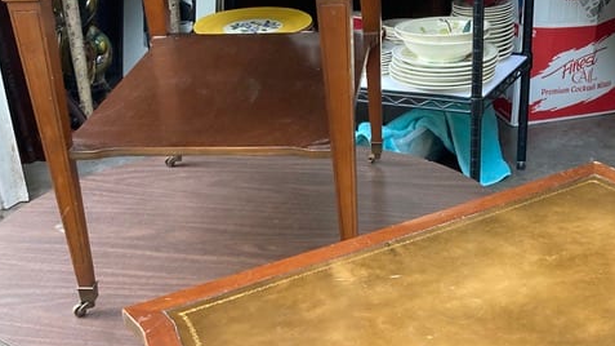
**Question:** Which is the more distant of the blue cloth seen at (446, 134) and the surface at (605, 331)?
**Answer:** the blue cloth seen at (446, 134)

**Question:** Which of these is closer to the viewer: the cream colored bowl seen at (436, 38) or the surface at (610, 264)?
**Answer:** the surface at (610, 264)

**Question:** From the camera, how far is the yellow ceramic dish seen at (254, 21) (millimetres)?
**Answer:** 3769 millimetres

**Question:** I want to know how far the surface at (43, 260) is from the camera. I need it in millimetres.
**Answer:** 2889 millimetres

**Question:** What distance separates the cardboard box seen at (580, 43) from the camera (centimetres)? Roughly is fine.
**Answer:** 418 centimetres

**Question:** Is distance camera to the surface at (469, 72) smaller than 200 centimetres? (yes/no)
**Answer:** no

